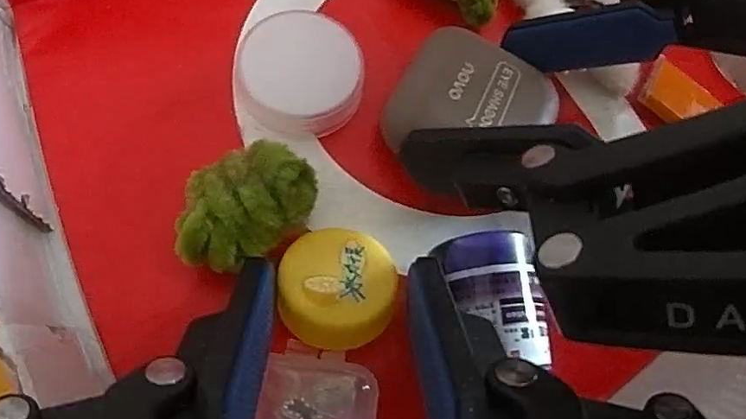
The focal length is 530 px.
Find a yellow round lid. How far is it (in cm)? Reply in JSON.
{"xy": [339, 282], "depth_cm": 11.6}
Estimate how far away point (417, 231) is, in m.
0.148
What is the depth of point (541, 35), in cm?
15.8
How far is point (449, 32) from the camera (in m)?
0.158
